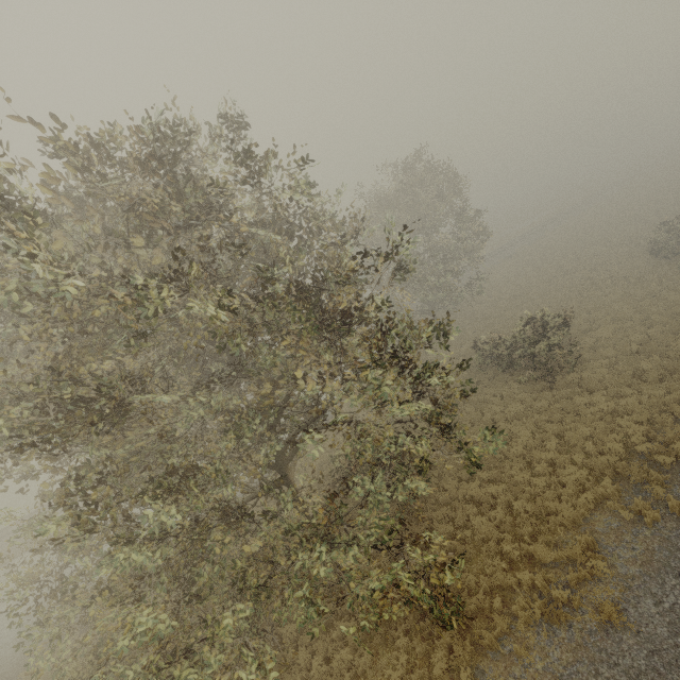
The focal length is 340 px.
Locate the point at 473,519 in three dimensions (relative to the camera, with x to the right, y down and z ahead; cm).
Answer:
(485, 651, 1236)

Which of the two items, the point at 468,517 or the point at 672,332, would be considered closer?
the point at 468,517

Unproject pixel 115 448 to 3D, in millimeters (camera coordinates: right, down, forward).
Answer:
(-5156, 2499, 7801)

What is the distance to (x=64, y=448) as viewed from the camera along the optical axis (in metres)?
5.84

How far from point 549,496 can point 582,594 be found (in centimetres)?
323

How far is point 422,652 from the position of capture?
957 centimetres

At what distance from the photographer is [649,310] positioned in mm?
19422

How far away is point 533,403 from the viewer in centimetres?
1656

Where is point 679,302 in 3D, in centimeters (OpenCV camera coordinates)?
(1947, -216, 1950)

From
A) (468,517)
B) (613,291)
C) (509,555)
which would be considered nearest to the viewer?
(509,555)

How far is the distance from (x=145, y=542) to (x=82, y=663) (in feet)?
25.1

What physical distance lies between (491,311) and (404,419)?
47.0 ft

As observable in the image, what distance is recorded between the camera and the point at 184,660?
7492 millimetres

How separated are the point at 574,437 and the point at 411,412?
9.80 m

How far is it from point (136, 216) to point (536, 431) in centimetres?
1680

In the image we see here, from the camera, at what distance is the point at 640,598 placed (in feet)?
28.5

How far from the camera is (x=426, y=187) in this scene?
71.8ft

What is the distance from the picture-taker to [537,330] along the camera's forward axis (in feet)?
56.5

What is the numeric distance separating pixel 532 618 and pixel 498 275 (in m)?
32.4

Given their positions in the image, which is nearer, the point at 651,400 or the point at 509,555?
the point at 509,555

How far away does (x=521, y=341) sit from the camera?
1769 centimetres

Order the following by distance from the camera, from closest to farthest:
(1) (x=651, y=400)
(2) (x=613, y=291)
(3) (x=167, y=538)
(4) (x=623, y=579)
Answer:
1. (3) (x=167, y=538)
2. (4) (x=623, y=579)
3. (1) (x=651, y=400)
4. (2) (x=613, y=291)

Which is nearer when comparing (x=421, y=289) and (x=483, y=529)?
(x=483, y=529)
